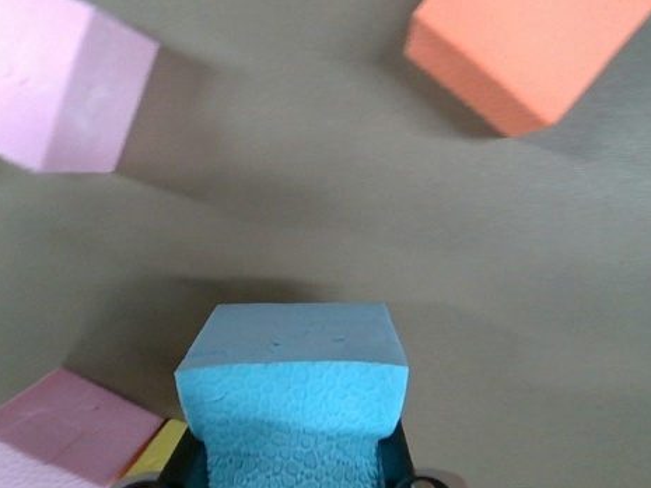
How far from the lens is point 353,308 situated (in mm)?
185

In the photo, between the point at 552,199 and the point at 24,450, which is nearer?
the point at 24,450

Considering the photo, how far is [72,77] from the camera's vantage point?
0.192 metres

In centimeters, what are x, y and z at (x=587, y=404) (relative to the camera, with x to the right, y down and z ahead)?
(12.3, 7.5, 25.1)

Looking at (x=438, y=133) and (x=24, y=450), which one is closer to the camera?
(x=24, y=450)

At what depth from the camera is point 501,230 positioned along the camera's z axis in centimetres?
24.4

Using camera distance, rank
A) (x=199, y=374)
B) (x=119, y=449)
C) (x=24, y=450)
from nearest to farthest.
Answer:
(x=199, y=374) → (x=24, y=450) → (x=119, y=449)

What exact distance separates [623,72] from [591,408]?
0.153m

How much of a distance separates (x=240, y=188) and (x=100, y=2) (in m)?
0.106

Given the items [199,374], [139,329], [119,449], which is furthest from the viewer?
[139,329]

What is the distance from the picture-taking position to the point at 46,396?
0.244m

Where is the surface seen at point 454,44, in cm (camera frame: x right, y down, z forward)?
(4.4, -6.8, 18.4)

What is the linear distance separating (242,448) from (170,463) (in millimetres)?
18

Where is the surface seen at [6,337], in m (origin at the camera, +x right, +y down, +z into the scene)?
(-0.160, 0.047, 0.270)

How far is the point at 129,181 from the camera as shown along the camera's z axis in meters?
0.254

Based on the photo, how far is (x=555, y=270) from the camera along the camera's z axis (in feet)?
0.802

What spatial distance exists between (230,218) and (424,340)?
0.351 ft

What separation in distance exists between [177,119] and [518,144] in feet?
0.508

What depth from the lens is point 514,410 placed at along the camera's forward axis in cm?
25.4

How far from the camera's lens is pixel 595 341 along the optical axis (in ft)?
0.810

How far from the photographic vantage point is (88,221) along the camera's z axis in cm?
25.8

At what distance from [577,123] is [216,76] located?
0.532 feet
